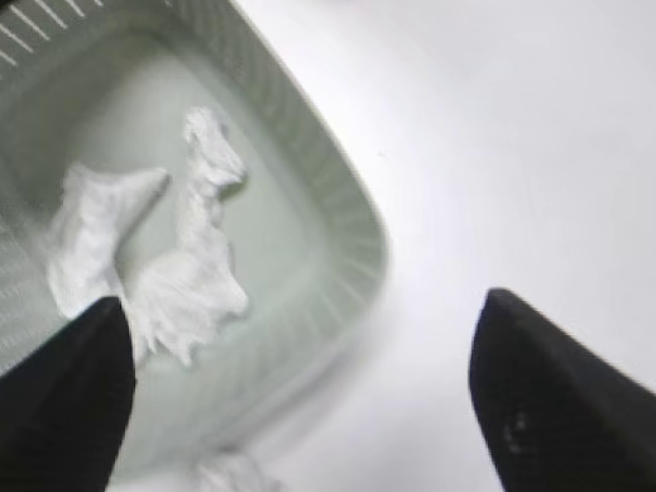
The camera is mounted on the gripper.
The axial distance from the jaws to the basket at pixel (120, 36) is 28.3 centimetres.
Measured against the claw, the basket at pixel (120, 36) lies left.
